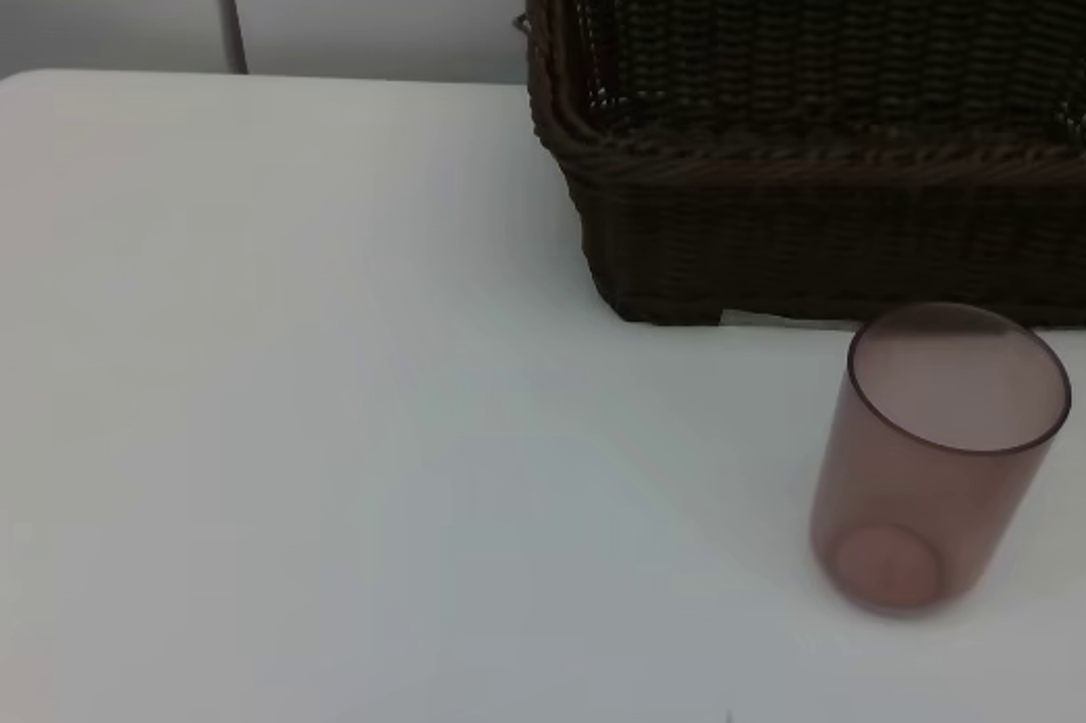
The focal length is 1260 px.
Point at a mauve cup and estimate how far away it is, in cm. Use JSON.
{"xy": [952, 408], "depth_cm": 42.4}
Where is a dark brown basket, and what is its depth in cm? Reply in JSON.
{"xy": [837, 156], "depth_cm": 45.7}
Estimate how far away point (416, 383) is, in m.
0.510
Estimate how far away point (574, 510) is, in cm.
47.1
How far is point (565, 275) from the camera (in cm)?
55.8
